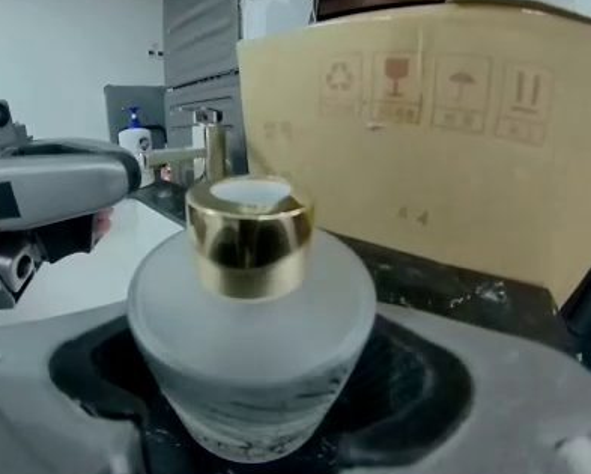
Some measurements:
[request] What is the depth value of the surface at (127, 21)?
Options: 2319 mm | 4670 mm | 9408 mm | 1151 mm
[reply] 1151 mm
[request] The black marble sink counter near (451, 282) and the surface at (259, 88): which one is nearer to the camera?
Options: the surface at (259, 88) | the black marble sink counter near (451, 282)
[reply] the black marble sink counter near (451, 282)
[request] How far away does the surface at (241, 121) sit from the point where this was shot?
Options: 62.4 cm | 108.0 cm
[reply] 62.4 cm
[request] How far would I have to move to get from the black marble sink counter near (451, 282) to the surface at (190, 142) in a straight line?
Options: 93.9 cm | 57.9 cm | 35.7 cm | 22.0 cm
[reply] 93.9 cm
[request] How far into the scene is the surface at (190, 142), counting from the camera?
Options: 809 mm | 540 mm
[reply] 809 mm
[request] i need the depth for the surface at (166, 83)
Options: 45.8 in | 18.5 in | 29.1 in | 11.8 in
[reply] 29.1 in
